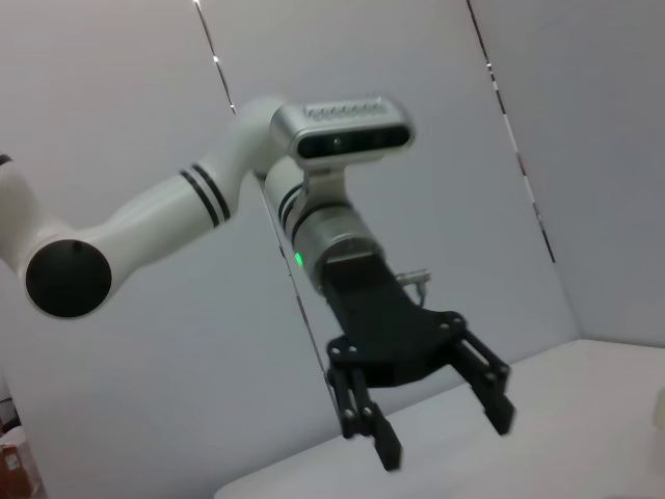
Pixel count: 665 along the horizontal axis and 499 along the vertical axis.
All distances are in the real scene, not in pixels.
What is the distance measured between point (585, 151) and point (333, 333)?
445 millimetres

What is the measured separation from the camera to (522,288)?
1.010m

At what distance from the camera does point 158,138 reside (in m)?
0.928

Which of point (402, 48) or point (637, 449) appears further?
point (402, 48)

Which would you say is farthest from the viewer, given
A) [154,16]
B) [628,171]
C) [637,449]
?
[154,16]

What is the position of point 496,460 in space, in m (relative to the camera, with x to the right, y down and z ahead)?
(0.165, 0.220, 0.669)

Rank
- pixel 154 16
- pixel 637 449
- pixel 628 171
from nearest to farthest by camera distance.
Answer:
1. pixel 637 449
2. pixel 628 171
3. pixel 154 16

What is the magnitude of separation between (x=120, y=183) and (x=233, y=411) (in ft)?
1.222

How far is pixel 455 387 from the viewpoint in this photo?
3.241 ft

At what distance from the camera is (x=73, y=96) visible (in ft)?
2.978

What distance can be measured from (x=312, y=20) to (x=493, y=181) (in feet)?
1.233

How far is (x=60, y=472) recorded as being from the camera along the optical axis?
894 mm

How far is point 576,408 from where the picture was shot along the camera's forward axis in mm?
741

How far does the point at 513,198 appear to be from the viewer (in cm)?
101.0

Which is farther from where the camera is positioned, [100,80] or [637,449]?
[100,80]

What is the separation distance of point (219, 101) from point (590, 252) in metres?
0.588

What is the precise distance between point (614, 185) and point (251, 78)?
53.3 cm

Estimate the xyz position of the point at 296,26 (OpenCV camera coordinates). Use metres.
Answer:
(-0.065, -0.340, 0.959)

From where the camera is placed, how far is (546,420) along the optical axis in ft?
2.401

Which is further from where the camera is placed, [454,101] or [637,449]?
[454,101]

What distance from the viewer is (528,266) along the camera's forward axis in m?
1.013

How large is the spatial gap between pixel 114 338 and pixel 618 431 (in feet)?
2.188

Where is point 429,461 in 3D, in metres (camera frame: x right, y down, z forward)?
(0.103, 0.242, 0.728)
